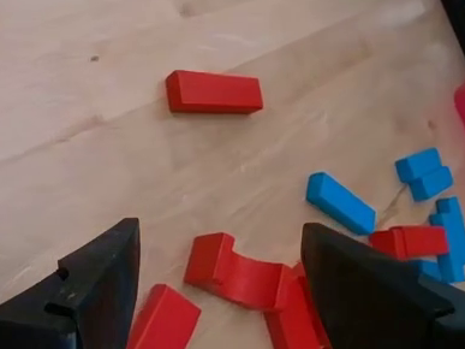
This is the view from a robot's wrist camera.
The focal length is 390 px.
Q: If objects were handed over in order from the top of the image to the bottom, which of the small rectangular block at (434, 182) or the long red block at (248, 281) would be handed over first?
A: the small rectangular block
Q: A person faces the camera. To push the blue block at (327, 194) toward the long red block at (248, 281), which way should they slide it, their left or right?
A: right
Q: Which direction, right or left as seen by the camera, moves the blue block at (327, 194) horizontally farther from the small rectangular block at (434, 182)?
A: left
Q: After a vertical cut through the gripper's center, which piece, left or right, should I keep to hold on to the small rectangular block at (434, 182)?
A: right
Q: If this photo were flipped upside down, would the blue block at (327, 194) appear above the long red block at (248, 281)?
A: no
